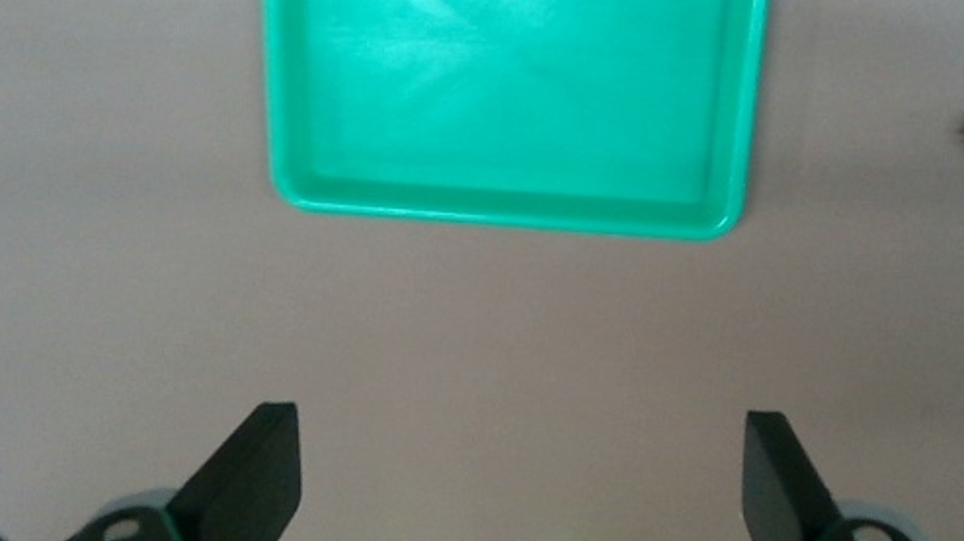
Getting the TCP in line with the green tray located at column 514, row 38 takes 0.030 meters to the left and 0.121 meters up.
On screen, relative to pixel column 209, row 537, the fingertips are higher.
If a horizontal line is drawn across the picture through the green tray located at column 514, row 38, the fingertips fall below it.
